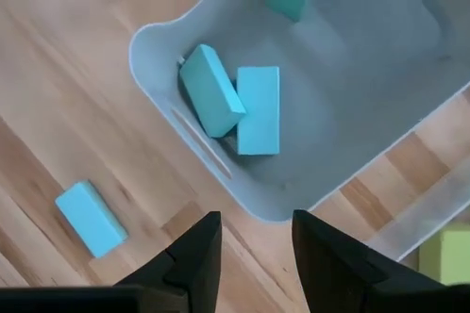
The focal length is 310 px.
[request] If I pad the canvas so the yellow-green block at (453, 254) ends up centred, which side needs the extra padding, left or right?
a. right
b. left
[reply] a
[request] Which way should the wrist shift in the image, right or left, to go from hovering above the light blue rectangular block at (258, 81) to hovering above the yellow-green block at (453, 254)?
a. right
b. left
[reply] a
